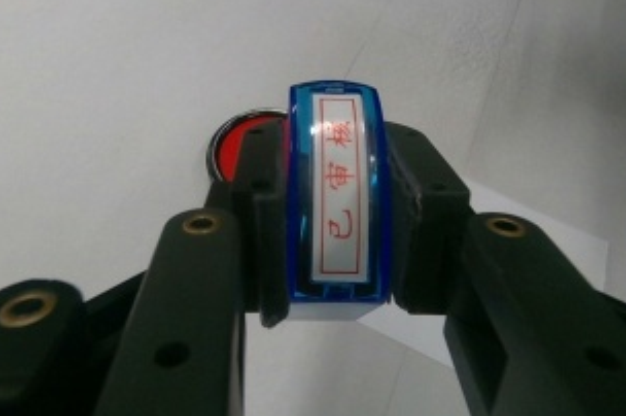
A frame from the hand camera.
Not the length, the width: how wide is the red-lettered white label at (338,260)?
1.2 centimeters
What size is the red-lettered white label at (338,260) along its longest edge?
4.4 centimeters
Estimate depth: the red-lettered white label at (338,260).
9.8 centimeters
